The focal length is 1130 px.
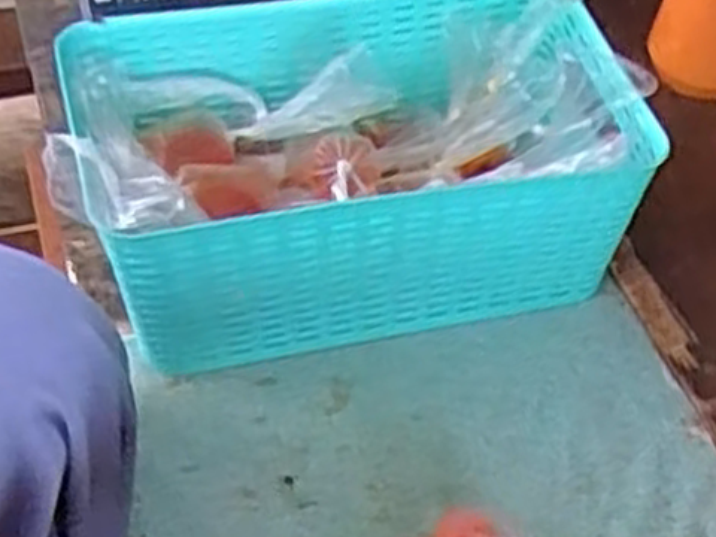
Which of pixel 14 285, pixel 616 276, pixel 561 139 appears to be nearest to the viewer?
pixel 14 285

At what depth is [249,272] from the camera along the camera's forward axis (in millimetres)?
543

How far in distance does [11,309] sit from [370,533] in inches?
8.67

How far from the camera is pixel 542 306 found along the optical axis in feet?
2.039

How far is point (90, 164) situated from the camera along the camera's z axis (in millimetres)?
513

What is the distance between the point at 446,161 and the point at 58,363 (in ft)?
0.996

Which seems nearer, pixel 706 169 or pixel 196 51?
pixel 196 51

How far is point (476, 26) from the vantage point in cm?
65.7

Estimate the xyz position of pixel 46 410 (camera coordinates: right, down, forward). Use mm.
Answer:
(-100, 46, 371)

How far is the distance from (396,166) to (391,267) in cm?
8.7

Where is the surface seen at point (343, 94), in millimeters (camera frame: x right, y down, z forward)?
(-7, -91, 597)

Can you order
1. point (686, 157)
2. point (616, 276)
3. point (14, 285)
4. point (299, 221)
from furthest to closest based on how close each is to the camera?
point (686, 157)
point (616, 276)
point (299, 221)
point (14, 285)

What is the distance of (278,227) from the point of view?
20.50 inches

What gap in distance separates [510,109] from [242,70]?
0.152 m

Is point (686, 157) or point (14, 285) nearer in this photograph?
point (14, 285)

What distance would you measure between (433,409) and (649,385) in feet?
0.384

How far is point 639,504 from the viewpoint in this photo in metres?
0.534

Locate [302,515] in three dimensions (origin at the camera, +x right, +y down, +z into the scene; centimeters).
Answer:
(-2.6, 11.7, 53.4)

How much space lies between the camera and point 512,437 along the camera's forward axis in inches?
22.05

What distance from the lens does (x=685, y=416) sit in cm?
56.9

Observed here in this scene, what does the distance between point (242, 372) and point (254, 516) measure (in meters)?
0.089

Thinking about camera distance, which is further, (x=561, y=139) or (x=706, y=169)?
(x=706, y=169)

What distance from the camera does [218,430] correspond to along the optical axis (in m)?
0.565
